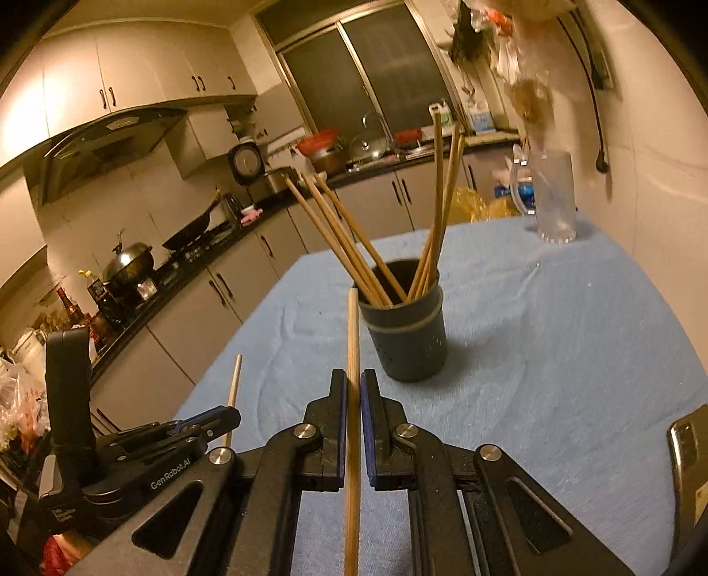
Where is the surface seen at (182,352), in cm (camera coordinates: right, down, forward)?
(-65.4, 18.1, 92.0)

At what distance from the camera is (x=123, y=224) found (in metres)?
1.080

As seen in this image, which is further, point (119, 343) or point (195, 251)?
point (195, 251)

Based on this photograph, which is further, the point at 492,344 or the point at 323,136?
the point at 323,136

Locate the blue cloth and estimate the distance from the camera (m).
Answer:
[552,336], 0.233 m

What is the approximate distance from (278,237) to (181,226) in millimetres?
674

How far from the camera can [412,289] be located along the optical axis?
0.244 meters

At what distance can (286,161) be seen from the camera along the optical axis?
1928 mm

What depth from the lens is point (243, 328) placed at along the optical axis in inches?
19.56

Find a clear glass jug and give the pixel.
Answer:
(552, 199)

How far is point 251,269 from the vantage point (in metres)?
1.321

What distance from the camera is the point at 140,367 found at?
73.8cm

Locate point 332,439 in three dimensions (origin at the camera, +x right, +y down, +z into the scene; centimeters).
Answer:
(-0.5, 4.2, 7.8)

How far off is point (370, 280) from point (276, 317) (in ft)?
0.915

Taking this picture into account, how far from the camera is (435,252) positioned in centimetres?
21.1

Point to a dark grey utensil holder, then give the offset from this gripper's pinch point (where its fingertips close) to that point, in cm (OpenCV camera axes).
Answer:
(405, 336), offset (4.7, -1.1, 10.0)

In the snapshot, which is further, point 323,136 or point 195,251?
point 323,136

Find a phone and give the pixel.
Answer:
(685, 461)

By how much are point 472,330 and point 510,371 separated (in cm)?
7.4

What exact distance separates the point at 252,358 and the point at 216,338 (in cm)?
80.6

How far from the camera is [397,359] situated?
25.1cm
